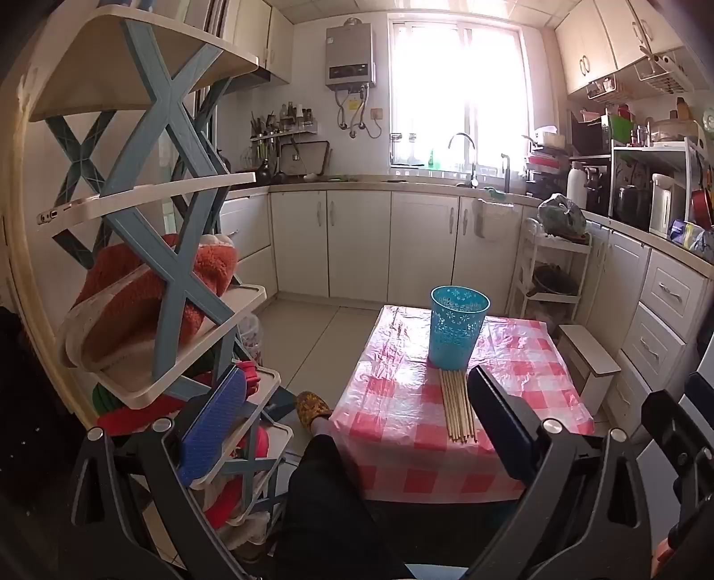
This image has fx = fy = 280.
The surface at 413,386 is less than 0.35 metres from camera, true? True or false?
false
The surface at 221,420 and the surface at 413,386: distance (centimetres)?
approximately 50.4 centimetres
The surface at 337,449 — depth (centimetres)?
approximately 48.1 centimetres
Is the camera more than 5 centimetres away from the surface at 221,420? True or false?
true
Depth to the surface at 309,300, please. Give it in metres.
approximately 1.841 metres
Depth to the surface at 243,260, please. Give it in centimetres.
approximately 143.7 centimetres
